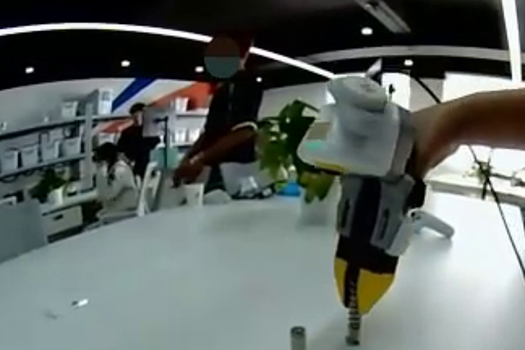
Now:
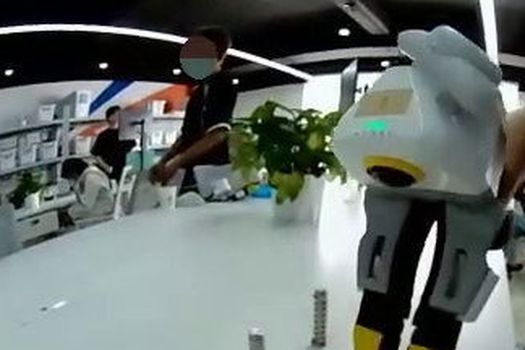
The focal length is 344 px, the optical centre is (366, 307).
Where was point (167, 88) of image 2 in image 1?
[190, 85]
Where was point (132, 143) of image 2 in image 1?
[155, 139]
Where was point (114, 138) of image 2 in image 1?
[138, 135]
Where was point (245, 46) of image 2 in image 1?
[268, 44]
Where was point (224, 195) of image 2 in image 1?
[251, 192]
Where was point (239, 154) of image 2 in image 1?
[266, 153]
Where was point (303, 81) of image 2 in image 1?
[327, 80]
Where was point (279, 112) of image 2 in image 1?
[307, 112]
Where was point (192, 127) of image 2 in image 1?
[216, 124]
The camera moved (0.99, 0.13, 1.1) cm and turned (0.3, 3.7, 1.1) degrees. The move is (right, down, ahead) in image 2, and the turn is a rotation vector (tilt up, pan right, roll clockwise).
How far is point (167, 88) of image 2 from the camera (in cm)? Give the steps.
Match in image 1: (190, 85)
Lens distortion: too large to triangulate
Estimated depth ≈ 384.3 cm
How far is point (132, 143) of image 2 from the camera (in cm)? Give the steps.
Match in image 1: (155, 139)
Lens distortion: too large to triangulate
Estimated depth ≈ 268.3 cm
